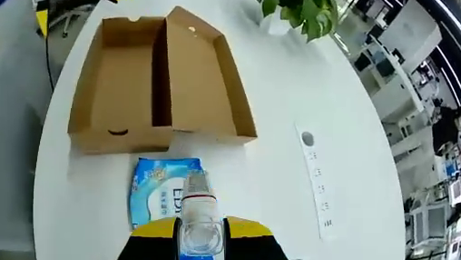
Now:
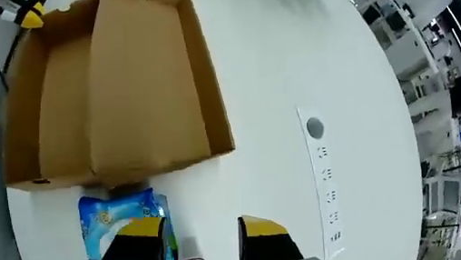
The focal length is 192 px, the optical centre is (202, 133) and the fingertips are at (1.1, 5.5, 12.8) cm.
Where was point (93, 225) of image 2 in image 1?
[145, 181]
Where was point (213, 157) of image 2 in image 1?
[243, 140]
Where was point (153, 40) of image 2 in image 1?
[202, 62]
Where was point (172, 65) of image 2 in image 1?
[214, 81]
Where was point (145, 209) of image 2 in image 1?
[193, 170]
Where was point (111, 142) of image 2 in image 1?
[182, 115]
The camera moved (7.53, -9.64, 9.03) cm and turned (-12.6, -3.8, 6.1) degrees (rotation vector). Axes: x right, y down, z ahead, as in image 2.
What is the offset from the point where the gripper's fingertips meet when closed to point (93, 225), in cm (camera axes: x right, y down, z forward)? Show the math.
Match in image 1: (145, 181)
Lens distortion: too large to triangulate
Depth ≈ 19.2 cm
Right of the camera ≈ -13.6 cm
Down from the camera ≈ 11.4 cm
Offset = (right, down, depth) − fingertips = (-13.6, 11.4, 19.2) − (1.1, 5.5, 12.8) = (-14.7, 5.9, 6.4) cm
Between the fingers? no
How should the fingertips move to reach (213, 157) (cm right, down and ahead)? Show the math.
Match in image 1: (243, 140)
Lens distortion: small
Without the rotation = (243, 140) rotated by (12.6, 3.8, -6.1) degrees = (256, 92)
Disparity in y = 92 − 157 = -65 px
Pixels from centre = 92 − 133 = -41 px
Depth = (focal length × move down − pixels from centre × move ahead) ÷ disparity = (192 × (-9.64) − (-41) × 9.03) ÷ (-65) = (-1850.88 − (-370.23)) ÷ (-65) = -1480.65 ÷ (-65) = 22.8 cm
Right of the camera = (x − centre x) × depth ÷ focal length = (213 − 202) × 22.8 ÷ 192 = 1.3 cm
Down from the camera = (y − centre y) × depth ÷ focal length = (157 − 133) × 22.8 ÷ 192 = 2.9 cm
Offset = (right, down, depth) − fingertips = (1.3, 2.9, 22.8) − (1.1, 5.5, 12.8) = (0.2, -2.6, 10.0) cm
Between the fingers? no
